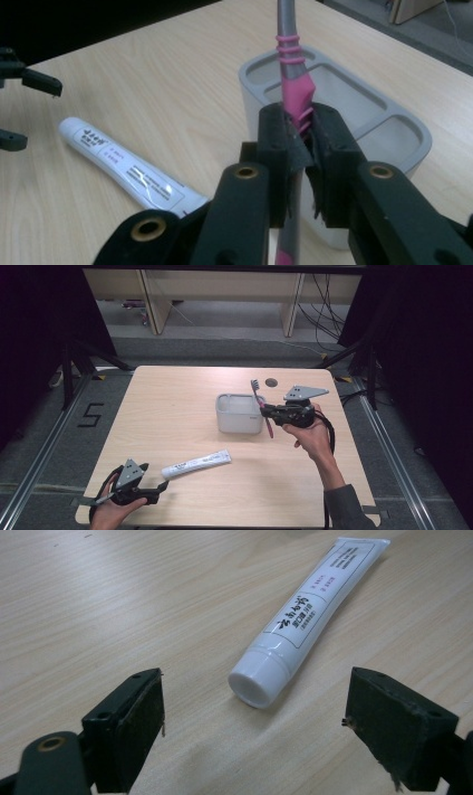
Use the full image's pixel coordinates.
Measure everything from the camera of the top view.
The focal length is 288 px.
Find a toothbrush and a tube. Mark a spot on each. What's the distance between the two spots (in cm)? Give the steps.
Toothbrush: pixel (291, 33), depth ≈ 10.6 cm
Tube: pixel (122, 162), depth ≈ 28.5 cm
Offset in the image plane ≈ 17.6 cm
Depth offset = 28.5 - 10.6 = 17.9 cm
Straight-line distance = √(offset in the image plane² + depth offset²) = √(17.6² + 17.9²) = 25.1 cm
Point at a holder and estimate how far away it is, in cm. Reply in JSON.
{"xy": [393, 130], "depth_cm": 21.1}
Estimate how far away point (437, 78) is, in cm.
39.8
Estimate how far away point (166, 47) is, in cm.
47.2
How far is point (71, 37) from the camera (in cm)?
77.9
